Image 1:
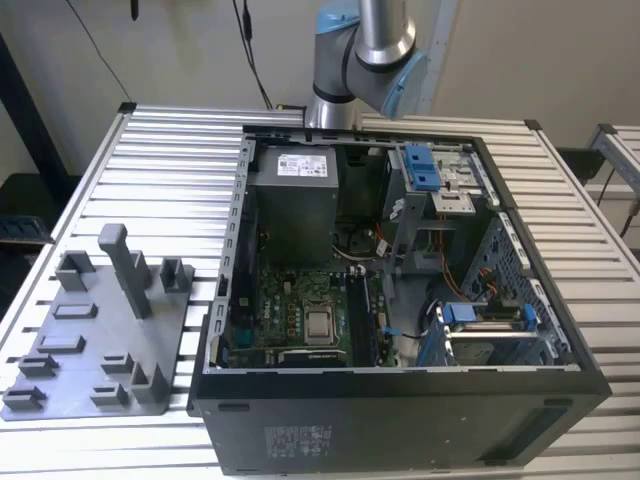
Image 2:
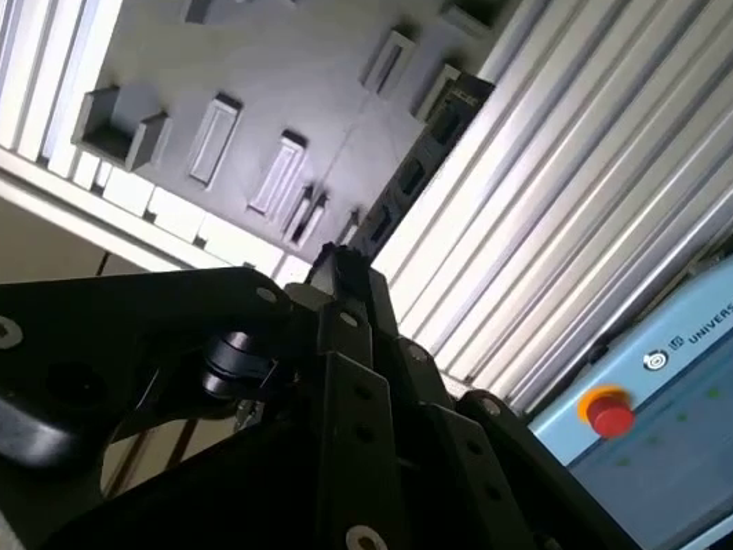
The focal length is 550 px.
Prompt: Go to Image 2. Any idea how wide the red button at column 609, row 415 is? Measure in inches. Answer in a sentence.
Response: In reality, the red button at column 609, row 415 is 1.1 inches wide.

